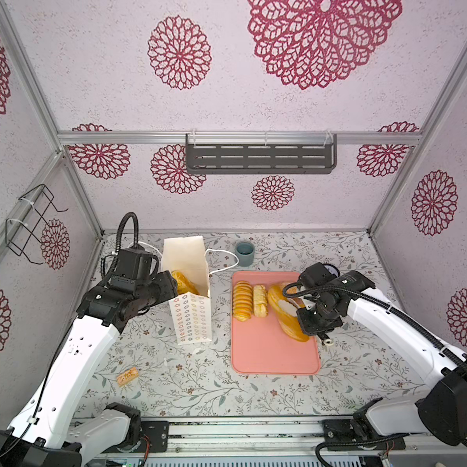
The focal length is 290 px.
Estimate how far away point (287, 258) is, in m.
1.150
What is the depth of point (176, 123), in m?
0.930
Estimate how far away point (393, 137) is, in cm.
95.8
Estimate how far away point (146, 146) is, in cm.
99.4
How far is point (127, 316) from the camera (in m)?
0.508
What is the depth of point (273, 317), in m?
0.958
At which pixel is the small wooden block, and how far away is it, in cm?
(132, 374), 84.6 cm
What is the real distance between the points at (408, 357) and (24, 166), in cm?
102.4
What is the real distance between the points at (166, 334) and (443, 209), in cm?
95.8
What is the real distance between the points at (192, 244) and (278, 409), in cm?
52.3
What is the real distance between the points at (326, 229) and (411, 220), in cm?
31.5
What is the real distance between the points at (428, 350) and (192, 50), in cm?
87.0
